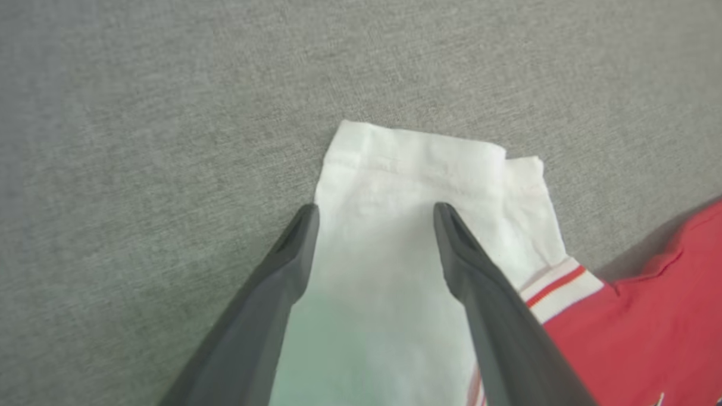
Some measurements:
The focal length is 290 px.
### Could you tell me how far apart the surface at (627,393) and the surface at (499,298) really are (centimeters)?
12.8cm

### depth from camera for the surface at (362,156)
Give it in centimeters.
11.5cm

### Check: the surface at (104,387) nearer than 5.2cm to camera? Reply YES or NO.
NO

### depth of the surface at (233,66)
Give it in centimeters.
10.7cm

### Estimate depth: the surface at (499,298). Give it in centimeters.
6.9cm

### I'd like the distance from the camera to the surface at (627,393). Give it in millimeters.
128mm

